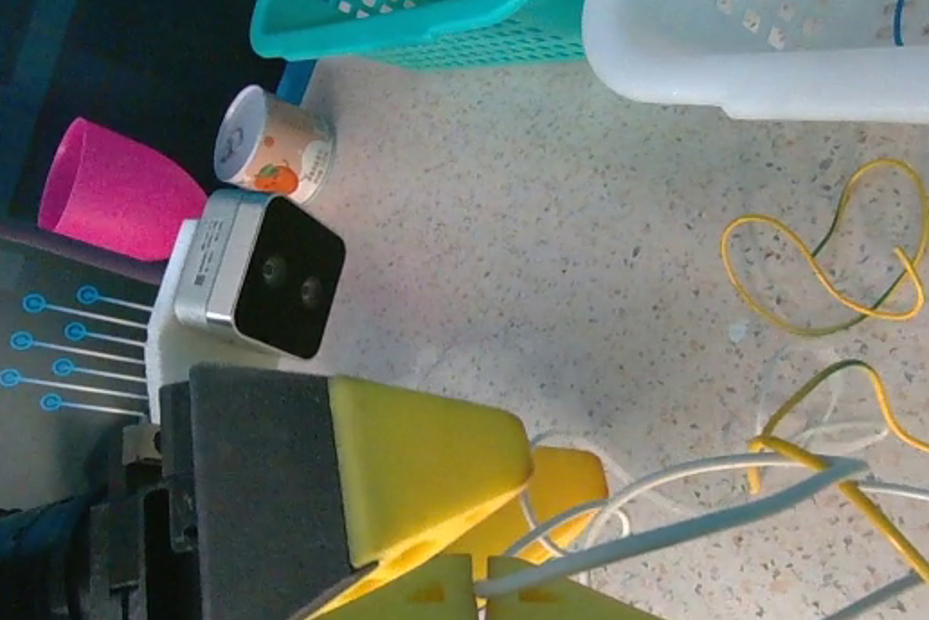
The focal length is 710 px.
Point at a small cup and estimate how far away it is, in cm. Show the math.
Location: (274, 146)
Edge pixels: (222, 126), (327, 170)
Apparent span = √((327 − 222)² + (170 − 126)²) = 114 px
Real span ≈ 8.9 cm
Depth = focal length × real span / apparent span = 710 × 8.9 / 114 = 55.4 cm
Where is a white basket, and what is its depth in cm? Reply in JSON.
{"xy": [746, 2], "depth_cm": 24.2}
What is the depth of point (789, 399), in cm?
25.6
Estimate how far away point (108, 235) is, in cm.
44.5
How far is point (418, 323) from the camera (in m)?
0.421
